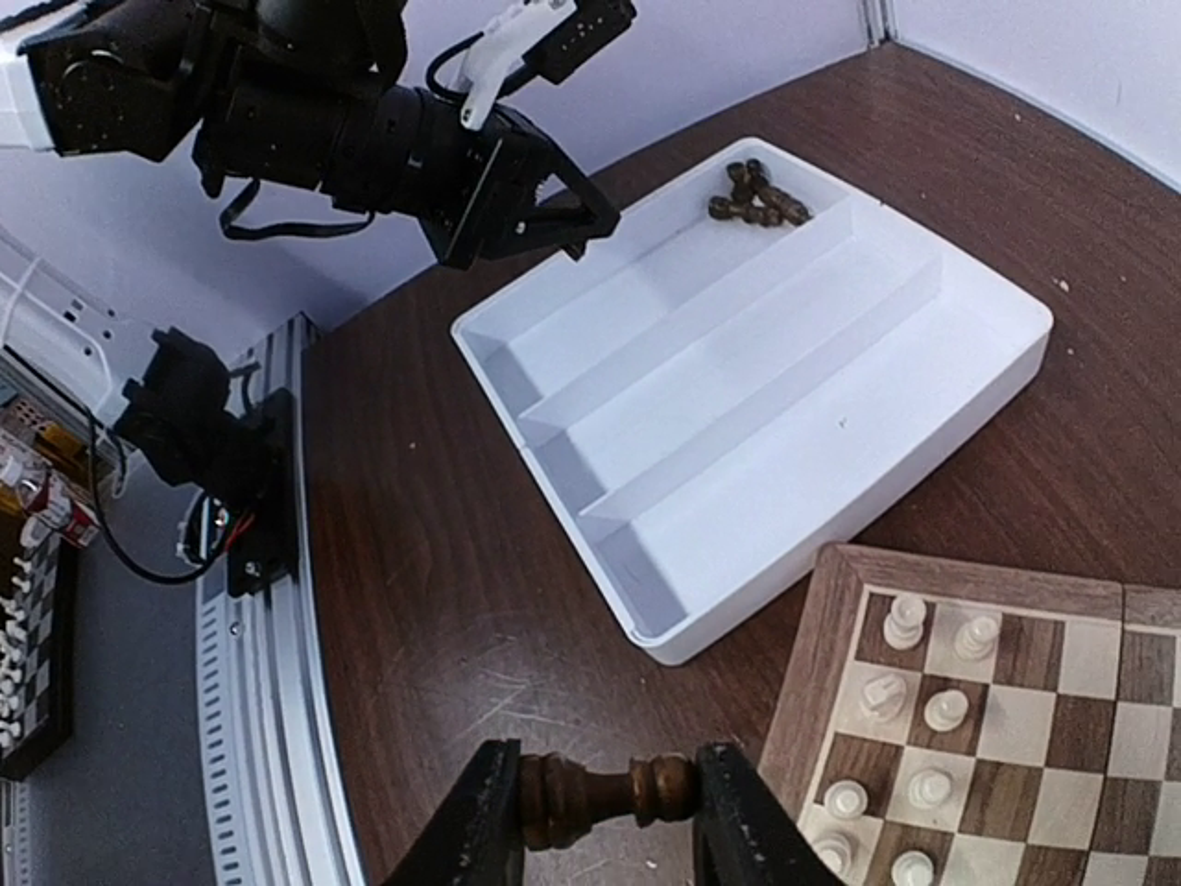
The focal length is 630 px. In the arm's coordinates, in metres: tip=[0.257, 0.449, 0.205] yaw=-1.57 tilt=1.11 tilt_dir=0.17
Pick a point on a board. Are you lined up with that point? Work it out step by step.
Board: at (1060, 761)
Going straight down, the gripper lands at: (610, 773)
Gap right in the image ≈ 0.128 m
Gap up in the image ≈ -0.007 m
Image right, in the arm's axes = (cos(yaw), sin(yaw)) = (cos(-1.57), sin(-1.57)) = (0.001, -1.000)
Image up, in the arm's axes = (-sin(yaw), cos(yaw)) = (1.000, 0.001)
Move = gap right × image right + gap up × image up = 0.128 × (0.001, -1.000) + (-0.007) × (1.000, 0.001) = (-0.007, -0.128) m
Target = tip + move = (0.257, 0.449) + (-0.007, -0.128) = (0.250, 0.321) m
Length of the move = √((-0.007)² + (-0.128)²) = 0.128 m
Lined up (within 0.02 m)? 0.128 ≥ 0.02, so no
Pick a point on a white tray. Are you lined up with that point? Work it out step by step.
White tray: at (735, 373)
Going straight down, the gripper lands at: (610, 773)
Gap right in the image ≈ 0.021 m
Gap up in the image ≈ 0.238 m
Image right, in the arm's axes = (cos(yaw), sin(yaw)) = (cos(-1.57), sin(-1.57)) = (0.001, -1.000)
Image up, in the arm's axes = (-sin(yaw), cos(yaw)) = (1.000, 0.001)
Move = gap right × image right + gap up × image up = 0.021 × (0.001, -1.000) + 0.238 × (1.000, 0.001) = (0.238, -0.021) m
Target = tip + move = (0.257, 0.449) + (0.238, -0.021) = (0.495, 0.428) m
Length of the move = √(0.238² + (-0.021)²) = 0.239 m
Lined up (within 0.02 m)? 0.239 ≥ 0.02, so no
